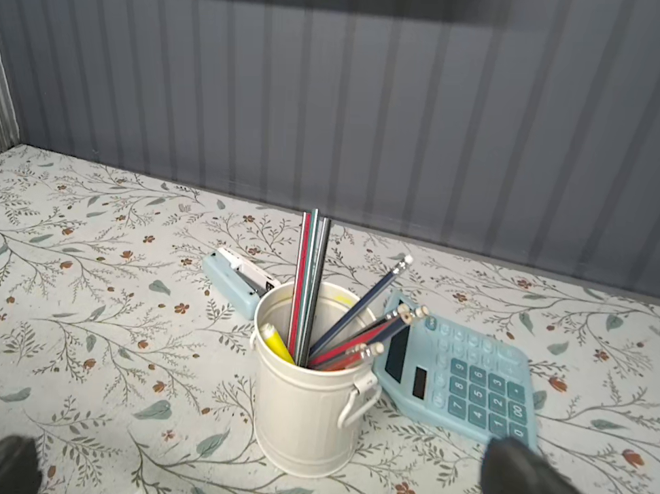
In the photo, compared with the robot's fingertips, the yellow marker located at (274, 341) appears higher.
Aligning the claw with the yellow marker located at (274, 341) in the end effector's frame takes 0.01 metres right and 0.16 metres down.
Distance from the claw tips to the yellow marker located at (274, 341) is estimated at 0.26 metres.
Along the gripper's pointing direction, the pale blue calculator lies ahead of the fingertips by 0.24 metres.
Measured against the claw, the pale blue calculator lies right.
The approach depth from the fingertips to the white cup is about 0.17 metres.
